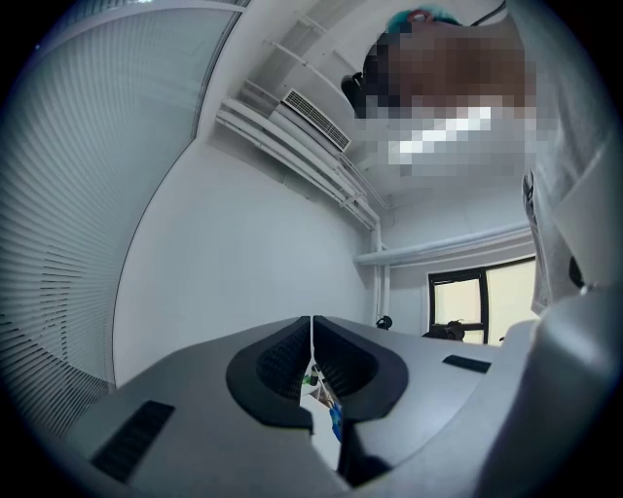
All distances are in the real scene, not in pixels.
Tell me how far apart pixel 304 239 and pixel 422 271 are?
6.508 feet

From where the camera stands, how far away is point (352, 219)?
2767 millimetres

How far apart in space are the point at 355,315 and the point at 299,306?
3.883 ft

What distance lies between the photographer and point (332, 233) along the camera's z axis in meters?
2.27

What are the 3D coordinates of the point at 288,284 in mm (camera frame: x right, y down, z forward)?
(-265, 404, 1600)

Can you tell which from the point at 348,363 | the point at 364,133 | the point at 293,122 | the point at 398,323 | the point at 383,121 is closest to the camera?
the point at 348,363

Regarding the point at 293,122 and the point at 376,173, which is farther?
the point at 376,173

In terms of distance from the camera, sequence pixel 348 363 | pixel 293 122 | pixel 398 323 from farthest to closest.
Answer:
pixel 398 323, pixel 293 122, pixel 348 363

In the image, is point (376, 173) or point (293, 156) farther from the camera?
point (376, 173)

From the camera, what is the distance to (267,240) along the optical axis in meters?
1.53

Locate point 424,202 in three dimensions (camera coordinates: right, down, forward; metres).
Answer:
(1.975, -0.803, 2.151)

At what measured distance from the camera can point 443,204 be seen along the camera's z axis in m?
1.91

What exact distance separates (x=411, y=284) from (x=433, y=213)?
1245 millimetres

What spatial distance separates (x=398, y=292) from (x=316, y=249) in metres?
1.57

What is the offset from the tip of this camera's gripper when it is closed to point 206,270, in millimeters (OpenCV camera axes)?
(-911, 140, 985)

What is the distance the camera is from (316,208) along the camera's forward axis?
7.041 ft

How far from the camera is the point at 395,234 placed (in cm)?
237.2

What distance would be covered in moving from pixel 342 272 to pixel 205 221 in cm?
190.4

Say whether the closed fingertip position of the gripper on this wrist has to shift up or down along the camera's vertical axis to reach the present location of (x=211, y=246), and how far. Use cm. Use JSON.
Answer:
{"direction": "up", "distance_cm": 7.0}

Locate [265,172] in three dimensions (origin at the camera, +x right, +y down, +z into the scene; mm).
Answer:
(-585, -945, 1663)

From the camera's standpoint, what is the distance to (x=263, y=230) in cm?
152.1

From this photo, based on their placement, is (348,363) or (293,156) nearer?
(348,363)

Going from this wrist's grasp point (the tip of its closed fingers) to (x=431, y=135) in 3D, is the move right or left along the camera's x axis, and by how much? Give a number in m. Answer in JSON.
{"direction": "right", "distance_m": 1.226}

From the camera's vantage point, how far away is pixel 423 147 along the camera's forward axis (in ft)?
3.88

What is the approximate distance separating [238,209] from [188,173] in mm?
618

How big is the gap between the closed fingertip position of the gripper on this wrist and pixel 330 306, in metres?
2.00

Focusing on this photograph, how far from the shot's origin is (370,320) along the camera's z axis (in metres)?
2.33
